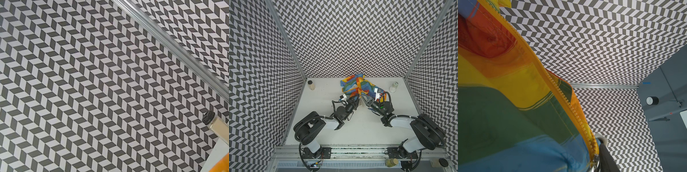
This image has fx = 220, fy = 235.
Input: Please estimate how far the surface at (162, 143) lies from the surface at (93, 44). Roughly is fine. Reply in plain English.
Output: Best guess: 16 in.
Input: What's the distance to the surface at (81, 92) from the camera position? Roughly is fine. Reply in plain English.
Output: 30 in from the camera.
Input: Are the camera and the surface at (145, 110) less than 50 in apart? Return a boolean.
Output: true
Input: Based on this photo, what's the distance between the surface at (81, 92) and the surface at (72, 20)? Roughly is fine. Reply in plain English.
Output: Just about 10 in.
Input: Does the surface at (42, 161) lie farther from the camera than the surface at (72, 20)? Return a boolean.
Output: false
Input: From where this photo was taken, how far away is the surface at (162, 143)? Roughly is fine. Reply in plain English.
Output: Depth: 30 in.
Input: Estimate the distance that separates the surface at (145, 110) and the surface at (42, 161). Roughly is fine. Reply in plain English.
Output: Close to 14 in.
